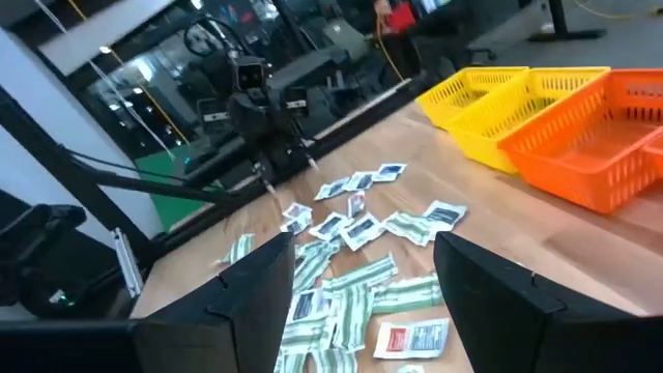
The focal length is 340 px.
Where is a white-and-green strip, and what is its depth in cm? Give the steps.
Location: (242, 244)
Endpoints: (228, 263), (253, 234)
Apparent size = sqrt((253 - 228)**2 + (263 - 234)**2) = 38 px
Actual size ~ 6.6 cm
Distance = focal length * actual size / apparent size = 340 * 6.6 / 38 = 59.1 cm
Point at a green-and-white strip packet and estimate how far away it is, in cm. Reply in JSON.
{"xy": [410, 294], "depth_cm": 31.8}
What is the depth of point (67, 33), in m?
2.73
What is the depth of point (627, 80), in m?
0.34
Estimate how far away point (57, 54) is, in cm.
271.1
